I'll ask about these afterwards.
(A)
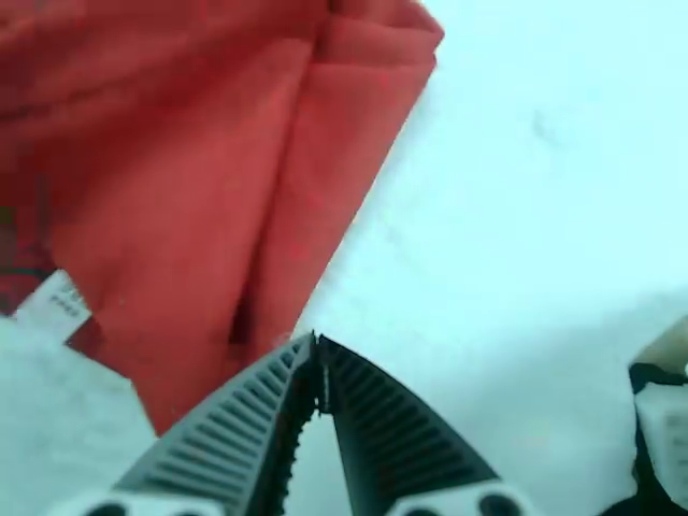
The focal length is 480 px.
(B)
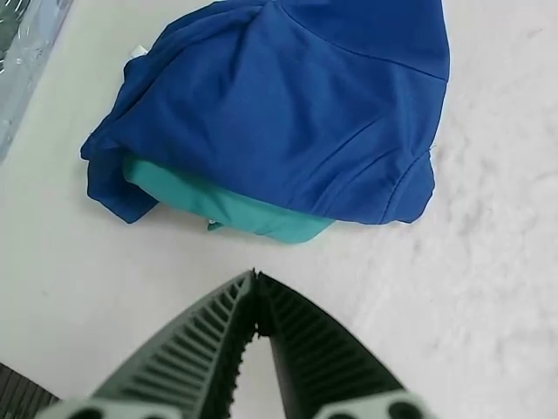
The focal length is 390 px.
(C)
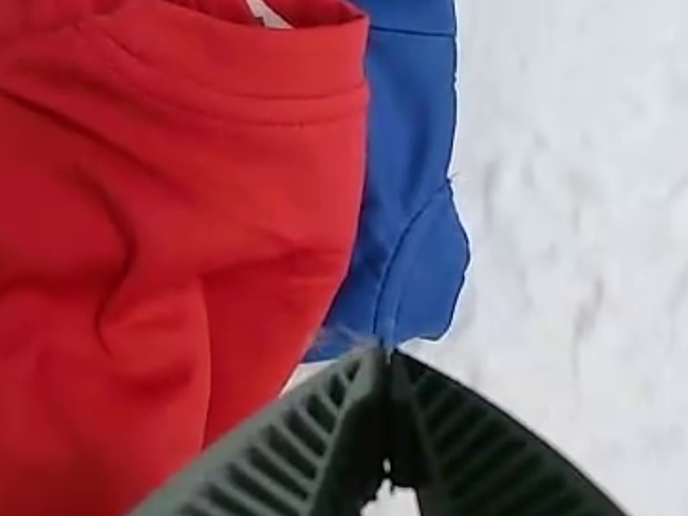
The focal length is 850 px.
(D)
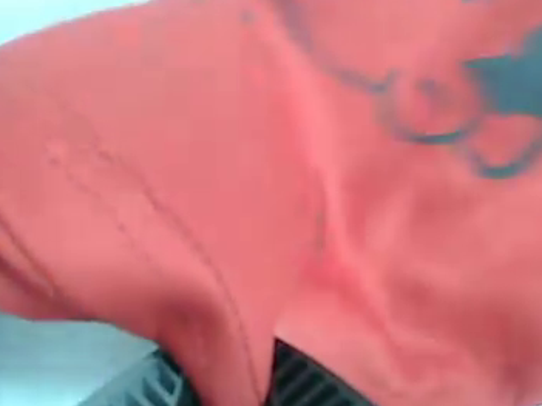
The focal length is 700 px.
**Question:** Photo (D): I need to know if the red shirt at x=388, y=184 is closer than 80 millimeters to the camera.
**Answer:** No.

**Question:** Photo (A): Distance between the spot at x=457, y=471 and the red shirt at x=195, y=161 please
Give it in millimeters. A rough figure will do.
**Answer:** 122 millimeters.

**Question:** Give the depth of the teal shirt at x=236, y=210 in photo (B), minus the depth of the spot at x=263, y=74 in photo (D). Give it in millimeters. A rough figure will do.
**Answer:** 119 millimeters.

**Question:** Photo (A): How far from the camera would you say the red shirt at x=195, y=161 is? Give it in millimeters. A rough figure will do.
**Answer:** 159 millimeters.

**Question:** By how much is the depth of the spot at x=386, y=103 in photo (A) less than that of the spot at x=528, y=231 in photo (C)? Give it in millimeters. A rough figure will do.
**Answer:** 138 millimeters.

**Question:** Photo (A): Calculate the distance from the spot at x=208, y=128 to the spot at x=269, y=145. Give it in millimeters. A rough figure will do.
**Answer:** 21 millimeters.

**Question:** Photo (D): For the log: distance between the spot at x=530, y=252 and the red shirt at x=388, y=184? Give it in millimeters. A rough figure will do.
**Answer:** 39 millimeters.

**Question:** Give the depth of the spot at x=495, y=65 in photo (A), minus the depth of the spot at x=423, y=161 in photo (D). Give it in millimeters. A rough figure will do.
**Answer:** -24 millimeters.

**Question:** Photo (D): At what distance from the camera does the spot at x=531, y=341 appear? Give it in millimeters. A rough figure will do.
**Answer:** 178 millimeters.

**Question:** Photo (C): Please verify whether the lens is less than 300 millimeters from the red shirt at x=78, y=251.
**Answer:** Yes.

